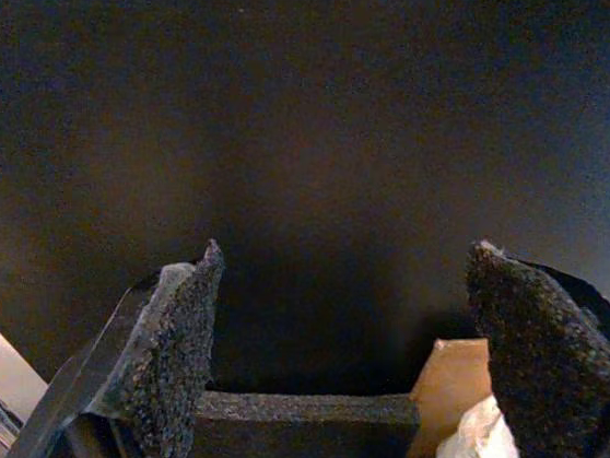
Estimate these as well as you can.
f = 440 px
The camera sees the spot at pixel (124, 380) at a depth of 2.5in.
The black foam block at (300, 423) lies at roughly 13.9in from the camera.
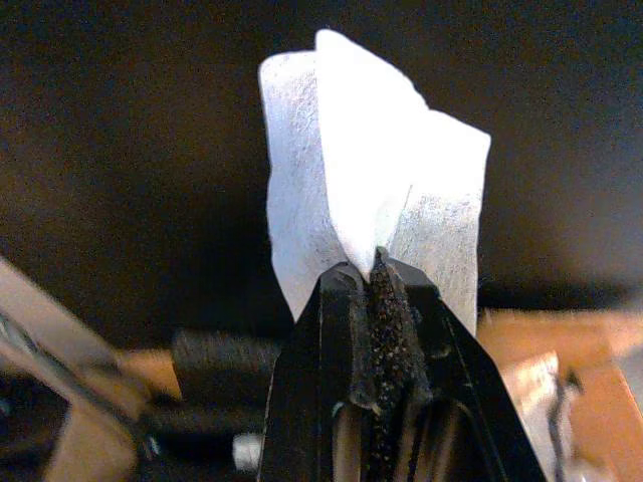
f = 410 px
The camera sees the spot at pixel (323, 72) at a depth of 4.0in.
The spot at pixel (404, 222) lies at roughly 4.6in from the camera.
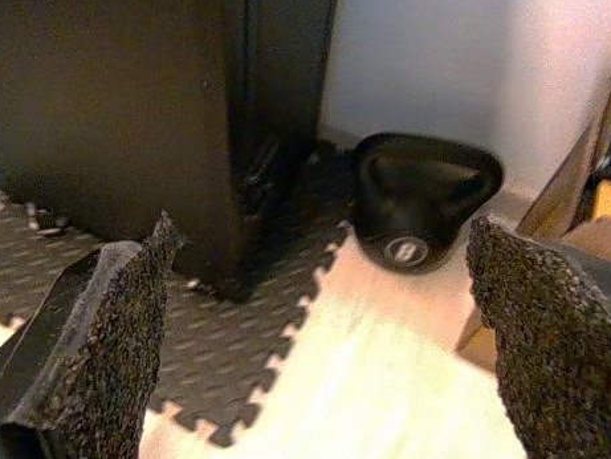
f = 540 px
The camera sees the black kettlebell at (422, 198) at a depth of 32.5in.
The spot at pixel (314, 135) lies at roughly 39.7in from the camera.
